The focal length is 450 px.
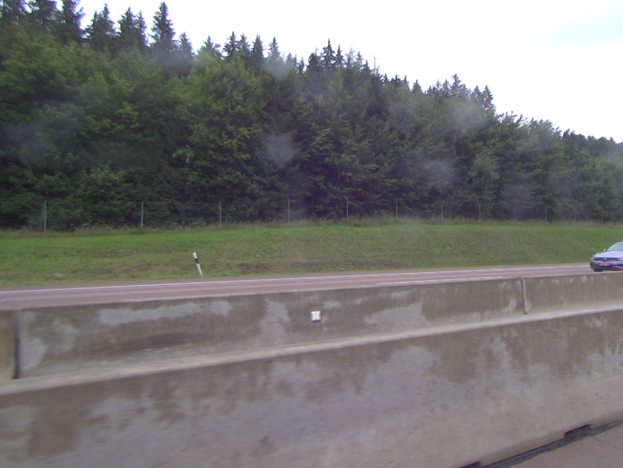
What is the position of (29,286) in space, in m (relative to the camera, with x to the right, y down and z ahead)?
(-3.26, 0.58, 5.57)

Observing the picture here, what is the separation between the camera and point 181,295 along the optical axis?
4353 mm

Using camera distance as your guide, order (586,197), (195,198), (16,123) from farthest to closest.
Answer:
1. (586,197)
2. (195,198)
3. (16,123)

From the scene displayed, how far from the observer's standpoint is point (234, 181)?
35.2m

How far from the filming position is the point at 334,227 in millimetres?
32570

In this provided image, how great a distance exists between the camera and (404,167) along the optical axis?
42289 mm

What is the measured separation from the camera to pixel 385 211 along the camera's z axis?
37829 mm

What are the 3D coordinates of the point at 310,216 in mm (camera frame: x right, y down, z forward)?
(-40, -1461, 39582)

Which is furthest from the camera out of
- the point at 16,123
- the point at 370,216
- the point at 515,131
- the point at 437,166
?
the point at 515,131

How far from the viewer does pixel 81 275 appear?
5744 millimetres

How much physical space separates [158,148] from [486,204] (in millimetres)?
31093

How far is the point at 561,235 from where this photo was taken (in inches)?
1646

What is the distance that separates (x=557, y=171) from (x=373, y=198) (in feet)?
76.8

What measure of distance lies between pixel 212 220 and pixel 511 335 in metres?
33.5

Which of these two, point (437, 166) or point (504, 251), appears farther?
point (437, 166)

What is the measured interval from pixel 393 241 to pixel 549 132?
30.0 meters

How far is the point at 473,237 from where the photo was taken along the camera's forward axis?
36296 millimetres

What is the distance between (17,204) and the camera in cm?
2874

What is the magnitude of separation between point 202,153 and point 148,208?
5.21 m

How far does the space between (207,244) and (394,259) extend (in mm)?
11886

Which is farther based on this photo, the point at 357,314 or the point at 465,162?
the point at 465,162

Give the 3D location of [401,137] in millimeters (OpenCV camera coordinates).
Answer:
(8392, -8574, 41362)

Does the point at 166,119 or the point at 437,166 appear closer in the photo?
the point at 166,119
